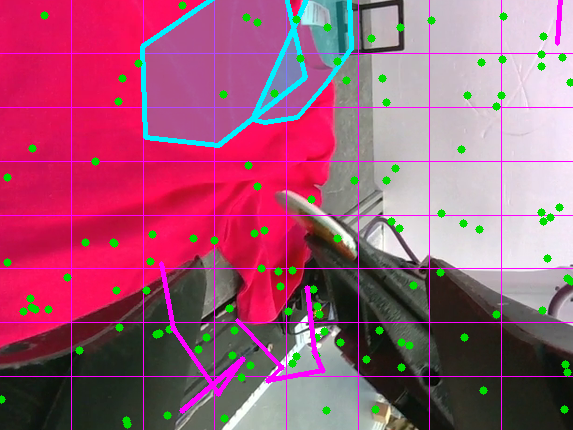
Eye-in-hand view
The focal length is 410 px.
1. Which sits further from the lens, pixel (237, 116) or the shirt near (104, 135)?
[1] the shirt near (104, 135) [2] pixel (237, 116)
2
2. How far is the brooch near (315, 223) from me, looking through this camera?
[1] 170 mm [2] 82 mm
1
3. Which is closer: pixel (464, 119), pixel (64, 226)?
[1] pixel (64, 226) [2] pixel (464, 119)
1
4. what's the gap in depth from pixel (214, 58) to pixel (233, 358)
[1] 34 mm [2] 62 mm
2
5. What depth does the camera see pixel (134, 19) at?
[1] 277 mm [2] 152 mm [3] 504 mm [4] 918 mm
1
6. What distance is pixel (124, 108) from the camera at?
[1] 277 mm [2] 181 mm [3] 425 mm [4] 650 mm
1
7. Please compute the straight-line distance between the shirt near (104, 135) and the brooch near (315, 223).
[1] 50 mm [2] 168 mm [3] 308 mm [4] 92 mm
2
